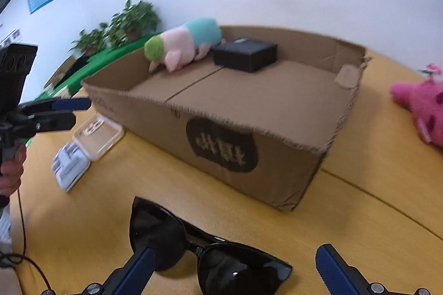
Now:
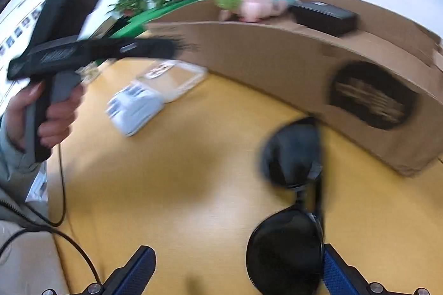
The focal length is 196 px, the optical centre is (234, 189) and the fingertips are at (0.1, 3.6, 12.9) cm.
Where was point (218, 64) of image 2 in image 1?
[128, 123]
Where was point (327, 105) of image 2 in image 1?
[197, 156]
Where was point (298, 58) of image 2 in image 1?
[165, 121]
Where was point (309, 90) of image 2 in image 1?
[183, 145]
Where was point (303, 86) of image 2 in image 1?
[178, 143]
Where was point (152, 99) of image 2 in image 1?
[82, 158]
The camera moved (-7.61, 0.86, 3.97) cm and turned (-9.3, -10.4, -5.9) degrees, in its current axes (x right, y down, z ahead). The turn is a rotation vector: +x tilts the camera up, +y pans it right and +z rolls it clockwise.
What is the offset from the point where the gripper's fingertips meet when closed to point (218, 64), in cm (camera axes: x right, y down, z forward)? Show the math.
Same point in image 1: (128, 123)
Lens distortion: too large to triangulate
Depth by eye ~ 21.1 cm
Right of the camera ~ -2.1 cm
Down from the camera ~ -15.9 cm
Offset = (right, down, depth) - fingertips = (-2.1, -15.9, 21.1) - (0.1, 3.6, 12.9) = (-2.2, -19.5, 8.2) cm
Between the fingers? no
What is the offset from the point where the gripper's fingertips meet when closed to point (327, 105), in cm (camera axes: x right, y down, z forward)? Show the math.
Same point in image 1: (197, 156)
Lens distortion: too large to triangulate
Depth by eye ~ 14.3 cm
Right of the camera ~ 7.9 cm
Down from the camera ~ -7.2 cm
Offset = (right, down, depth) - fingertips = (7.9, -7.2, 14.3) - (0.1, 3.6, 12.9) = (7.8, -10.8, 1.4) cm
Between the fingers? no
